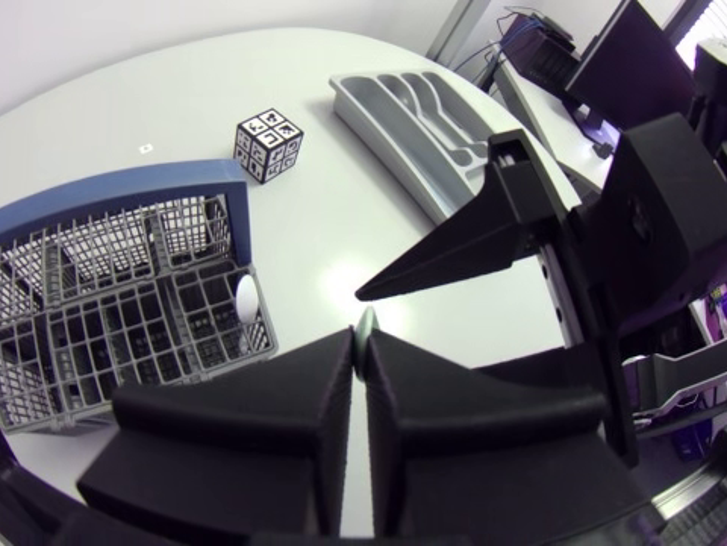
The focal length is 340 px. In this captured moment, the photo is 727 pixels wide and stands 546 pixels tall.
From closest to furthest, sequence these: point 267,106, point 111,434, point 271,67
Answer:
point 111,434 < point 267,106 < point 271,67

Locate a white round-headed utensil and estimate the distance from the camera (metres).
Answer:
(247,296), 0.201 metres

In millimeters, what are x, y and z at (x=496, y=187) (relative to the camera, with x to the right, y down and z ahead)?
(54, -34, 129)

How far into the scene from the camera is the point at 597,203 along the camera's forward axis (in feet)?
0.340

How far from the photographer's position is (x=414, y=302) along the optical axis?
410 mm

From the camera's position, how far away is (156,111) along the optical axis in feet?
1.308

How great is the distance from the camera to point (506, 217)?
122 mm

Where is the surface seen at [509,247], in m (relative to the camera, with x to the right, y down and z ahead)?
(0.059, -0.009, 0.130)

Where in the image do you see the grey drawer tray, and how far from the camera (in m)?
(409, 123), 0.505 m

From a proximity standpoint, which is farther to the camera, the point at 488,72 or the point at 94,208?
the point at 488,72

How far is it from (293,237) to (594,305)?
1.101ft

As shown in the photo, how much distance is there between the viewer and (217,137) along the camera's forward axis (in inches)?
16.43

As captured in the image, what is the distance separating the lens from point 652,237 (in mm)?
74

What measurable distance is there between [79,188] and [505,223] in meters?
0.179

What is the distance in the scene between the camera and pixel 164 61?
450mm

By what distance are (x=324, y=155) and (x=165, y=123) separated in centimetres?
24.1

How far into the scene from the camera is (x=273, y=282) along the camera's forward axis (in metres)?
0.358

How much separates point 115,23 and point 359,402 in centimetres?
69.6

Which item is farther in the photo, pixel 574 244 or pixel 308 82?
pixel 308 82
